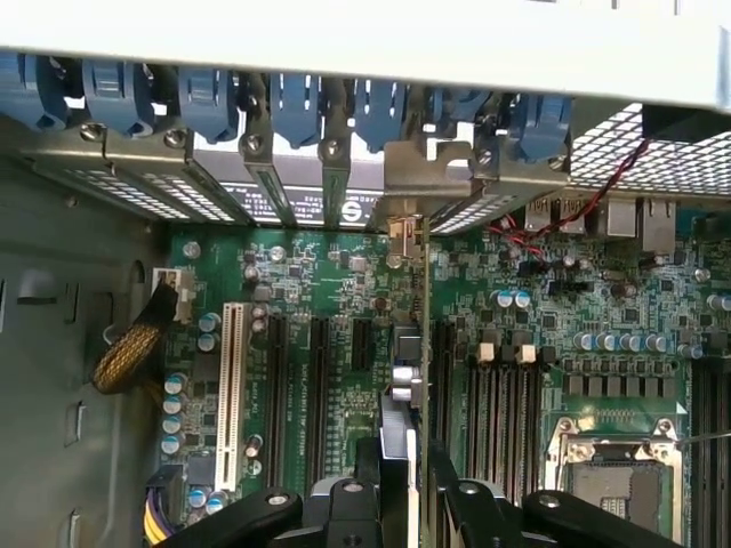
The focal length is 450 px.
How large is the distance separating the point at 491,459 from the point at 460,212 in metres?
0.136

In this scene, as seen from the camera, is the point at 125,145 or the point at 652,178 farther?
the point at 652,178

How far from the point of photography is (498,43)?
0.078 metres

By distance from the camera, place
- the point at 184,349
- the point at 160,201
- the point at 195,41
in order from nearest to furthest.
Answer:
the point at 195,41
the point at 160,201
the point at 184,349

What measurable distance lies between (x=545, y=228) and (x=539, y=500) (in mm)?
156

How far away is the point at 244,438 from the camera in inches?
8.57

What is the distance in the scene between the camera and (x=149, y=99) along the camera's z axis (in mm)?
107

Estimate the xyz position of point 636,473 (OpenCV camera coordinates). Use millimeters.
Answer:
(143, 102, 233)

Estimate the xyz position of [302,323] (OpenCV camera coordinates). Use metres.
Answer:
(-0.031, 0.022, 0.224)

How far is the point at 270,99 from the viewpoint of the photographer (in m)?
0.101

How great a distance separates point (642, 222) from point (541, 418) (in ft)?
0.356

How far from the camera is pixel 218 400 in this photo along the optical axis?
21.7 centimetres

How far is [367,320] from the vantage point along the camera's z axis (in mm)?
224

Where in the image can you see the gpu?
(423, 330)

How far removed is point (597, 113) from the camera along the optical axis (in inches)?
4.55

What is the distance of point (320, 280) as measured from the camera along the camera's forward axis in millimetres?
226

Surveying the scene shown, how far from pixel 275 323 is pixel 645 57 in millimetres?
177

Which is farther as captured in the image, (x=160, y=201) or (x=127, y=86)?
(x=160, y=201)
